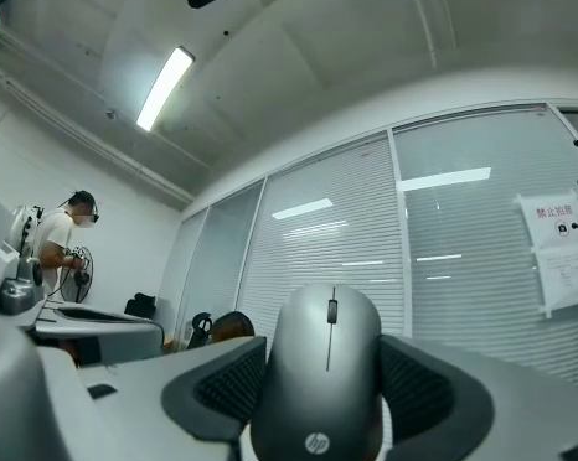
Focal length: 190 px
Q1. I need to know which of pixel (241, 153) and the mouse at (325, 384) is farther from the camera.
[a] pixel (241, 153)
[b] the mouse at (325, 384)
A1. [a] pixel (241, 153)

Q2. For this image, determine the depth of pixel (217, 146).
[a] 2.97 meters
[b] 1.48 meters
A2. [a] 2.97 meters

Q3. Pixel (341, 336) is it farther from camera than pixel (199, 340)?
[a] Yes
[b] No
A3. [b] No

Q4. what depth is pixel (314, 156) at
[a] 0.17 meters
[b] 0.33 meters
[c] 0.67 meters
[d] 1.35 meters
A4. [d] 1.35 meters

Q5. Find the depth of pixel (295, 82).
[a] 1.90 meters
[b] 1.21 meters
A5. [a] 1.90 meters

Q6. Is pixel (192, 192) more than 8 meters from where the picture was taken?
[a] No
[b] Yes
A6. [a] No

